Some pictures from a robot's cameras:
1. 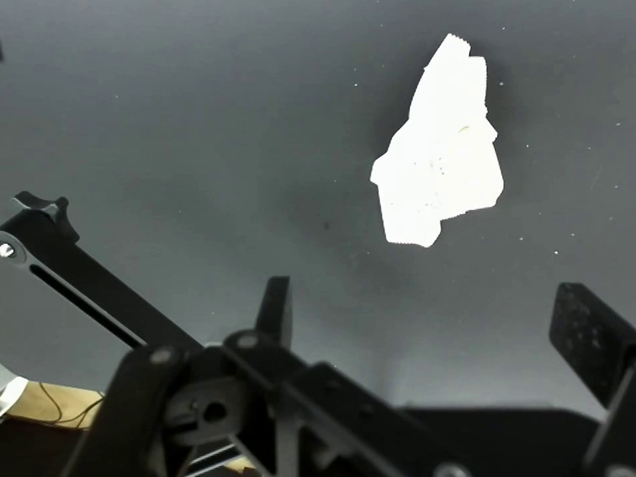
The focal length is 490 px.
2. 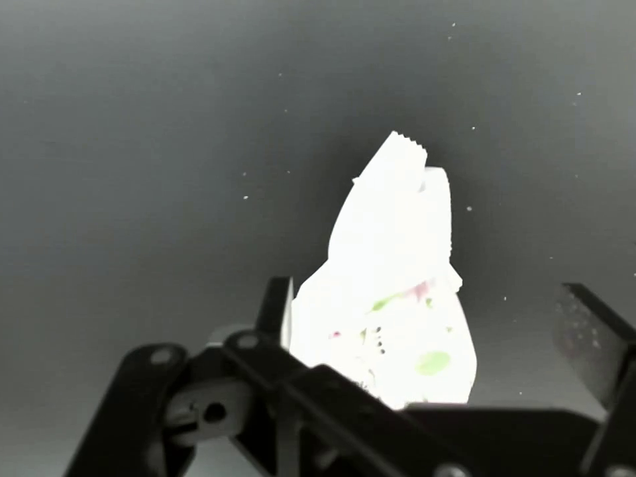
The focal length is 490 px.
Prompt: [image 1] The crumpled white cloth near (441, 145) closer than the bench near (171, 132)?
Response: Yes

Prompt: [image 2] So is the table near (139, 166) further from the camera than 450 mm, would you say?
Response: No

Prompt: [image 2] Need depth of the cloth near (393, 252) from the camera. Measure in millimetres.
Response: 228 mm, roughly.

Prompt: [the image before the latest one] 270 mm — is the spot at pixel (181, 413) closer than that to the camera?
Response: Yes

